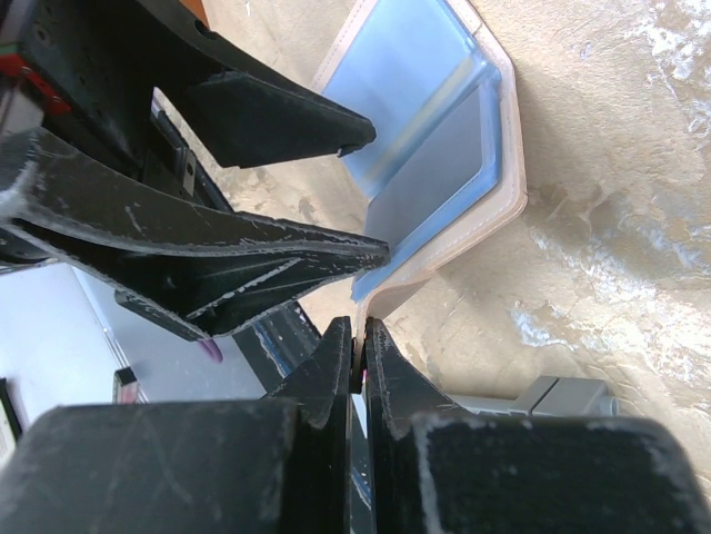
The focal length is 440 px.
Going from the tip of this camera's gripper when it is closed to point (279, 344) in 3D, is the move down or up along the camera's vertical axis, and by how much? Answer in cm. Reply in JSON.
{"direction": "down", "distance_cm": 4.1}

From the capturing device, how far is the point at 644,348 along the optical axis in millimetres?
168

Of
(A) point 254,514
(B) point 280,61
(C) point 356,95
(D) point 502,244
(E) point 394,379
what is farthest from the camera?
(B) point 280,61

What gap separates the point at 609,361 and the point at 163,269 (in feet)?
0.578

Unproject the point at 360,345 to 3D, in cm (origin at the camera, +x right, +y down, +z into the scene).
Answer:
(-0.1, 2.0, 12.5)

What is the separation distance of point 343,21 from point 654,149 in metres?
0.162

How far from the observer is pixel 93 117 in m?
0.132

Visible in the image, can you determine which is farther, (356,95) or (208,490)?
(356,95)

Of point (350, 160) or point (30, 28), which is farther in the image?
point (350, 160)

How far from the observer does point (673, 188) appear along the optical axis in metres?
0.147

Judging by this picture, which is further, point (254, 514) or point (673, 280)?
point (673, 280)

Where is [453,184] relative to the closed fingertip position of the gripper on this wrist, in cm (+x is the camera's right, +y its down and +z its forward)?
(3.3, -4.9, 0.4)

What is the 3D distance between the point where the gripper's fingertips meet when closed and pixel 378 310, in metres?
0.008

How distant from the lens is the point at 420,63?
194 millimetres

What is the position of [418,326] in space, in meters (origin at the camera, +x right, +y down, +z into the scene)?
(0.031, 0.030, 0.251)

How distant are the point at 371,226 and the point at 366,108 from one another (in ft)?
0.200

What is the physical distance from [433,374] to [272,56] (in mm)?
219

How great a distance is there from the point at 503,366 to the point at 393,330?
0.072m

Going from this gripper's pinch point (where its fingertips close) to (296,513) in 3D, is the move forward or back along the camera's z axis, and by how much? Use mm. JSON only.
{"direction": "back", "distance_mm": 106}

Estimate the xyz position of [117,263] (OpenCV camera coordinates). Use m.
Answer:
(-0.071, -0.003, 0.124)

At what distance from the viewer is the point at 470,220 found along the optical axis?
5.45 inches

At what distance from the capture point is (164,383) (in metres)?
0.621

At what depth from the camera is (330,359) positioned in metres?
0.101

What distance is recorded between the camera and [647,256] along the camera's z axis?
0.521 feet

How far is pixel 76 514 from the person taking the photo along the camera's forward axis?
0.029m

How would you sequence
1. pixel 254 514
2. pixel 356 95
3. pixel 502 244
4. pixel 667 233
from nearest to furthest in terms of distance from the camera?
pixel 254 514, pixel 667 233, pixel 502 244, pixel 356 95

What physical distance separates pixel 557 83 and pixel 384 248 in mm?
90
